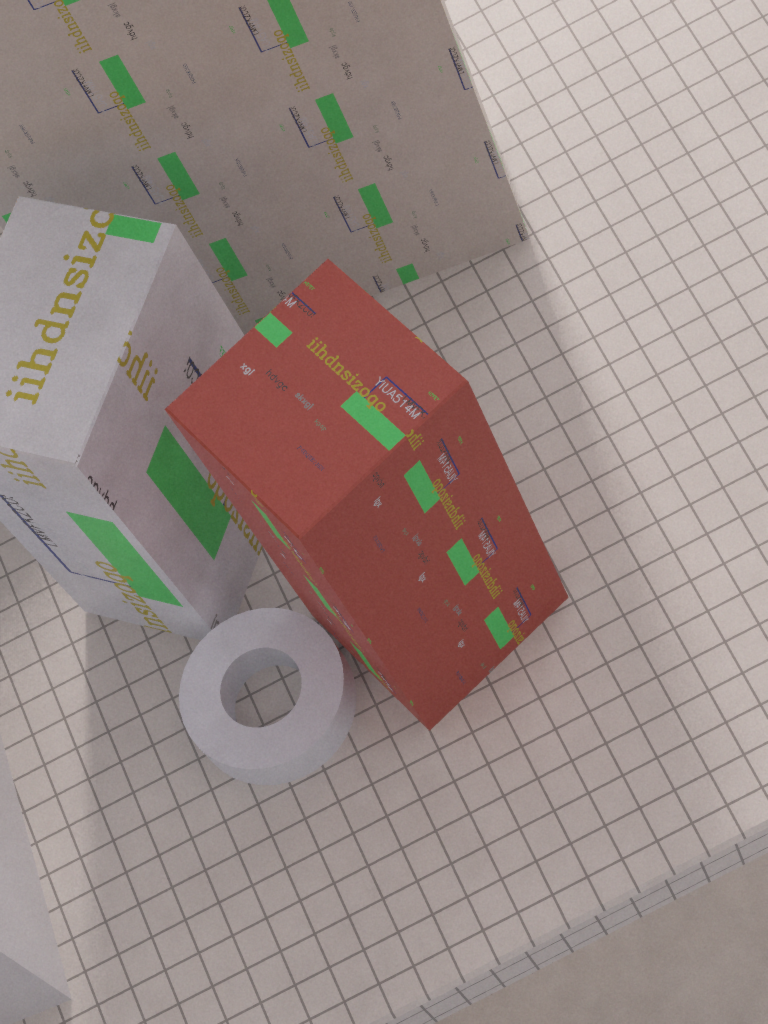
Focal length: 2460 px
> depth of the box at (374,490)
Give it in mm. Roughly is fine.
About 774 mm
> Relative to the camera, is pixel (352,615) nearer than pixel (421,321)? True or false?
True
> Which one is closer to the lens, pixel (378,349) or pixel (50,944), in this image?
Pixel (378,349)
> How far do you reckon the box at (374,490) is from pixel (378,349), in mm? Roughly is fine.
About 46 mm
> How far is pixel (421,321) to pixel (50,944), in mm? Roughly is fine.
About 287 mm
